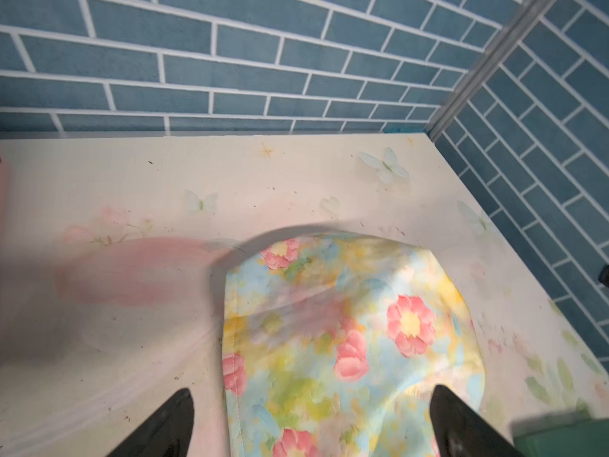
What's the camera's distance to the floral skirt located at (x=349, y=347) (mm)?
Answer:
~205 mm
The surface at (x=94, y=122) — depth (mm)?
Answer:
~354 mm
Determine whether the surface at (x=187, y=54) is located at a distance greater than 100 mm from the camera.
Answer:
yes
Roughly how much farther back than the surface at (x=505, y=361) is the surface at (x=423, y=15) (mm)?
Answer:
~79 mm
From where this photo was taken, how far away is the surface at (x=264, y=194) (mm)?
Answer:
~378 mm
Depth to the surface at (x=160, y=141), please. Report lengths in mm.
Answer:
~361 mm
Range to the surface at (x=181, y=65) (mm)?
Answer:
~349 mm
